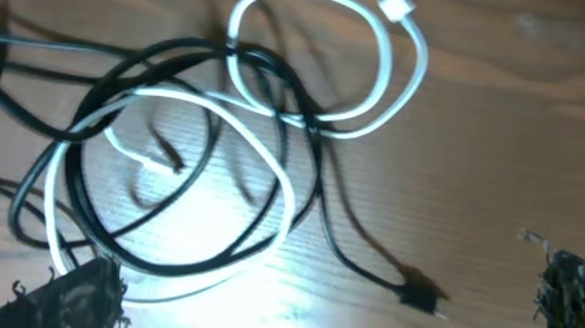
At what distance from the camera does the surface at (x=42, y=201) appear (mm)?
Approximately 302 millimeters.
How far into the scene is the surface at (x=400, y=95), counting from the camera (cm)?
Estimated at 26.1 centimeters.
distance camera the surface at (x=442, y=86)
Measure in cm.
About 25.8 centimeters from the camera.
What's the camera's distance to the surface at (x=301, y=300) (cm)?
The camera is 30.7 centimeters from the surface at (x=301, y=300).
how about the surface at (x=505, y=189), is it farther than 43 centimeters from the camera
No.
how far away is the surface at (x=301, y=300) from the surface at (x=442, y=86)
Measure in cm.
About 17.8 centimeters.
